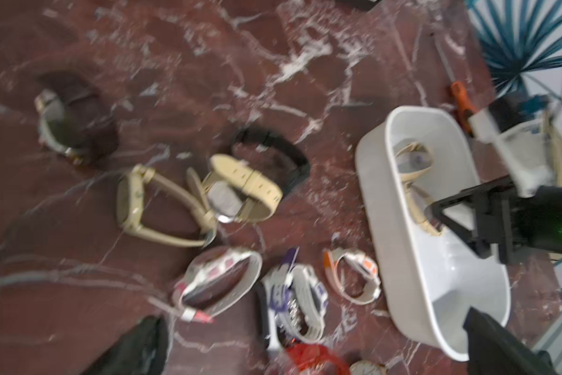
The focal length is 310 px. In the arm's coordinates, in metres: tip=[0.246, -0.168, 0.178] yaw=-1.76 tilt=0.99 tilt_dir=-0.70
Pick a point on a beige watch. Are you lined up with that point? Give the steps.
Beige watch: pixel (141, 176)
Going straight down, the gripper lands at: (179, 297)
Error right in the picture ≈ -0.036 m
Error up in the picture ≈ 0.071 m
Picture right, in the arm's axes = (cos(yaw), sin(yaw)) = (cos(-1.76), sin(-1.76)) = (-0.188, -0.982)
Picture up, in the arm's axes = (-sin(yaw), cos(yaw)) = (0.982, -0.188)
Move = error right × picture right + error up × picture up = -0.036 × (-0.188, -0.982) + 0.071 × (0.982, -0.188) = (0.076, 0.022) m
New position = tip + move = (0.246, -0.168) + (0.076, 0.022) = (0.322, -0.146) m
Distance to move = √(0.076² + 0.022²) = 0.079 m
Lined up (within 0.02 m)? 0.079 ≥ 0.02, so no
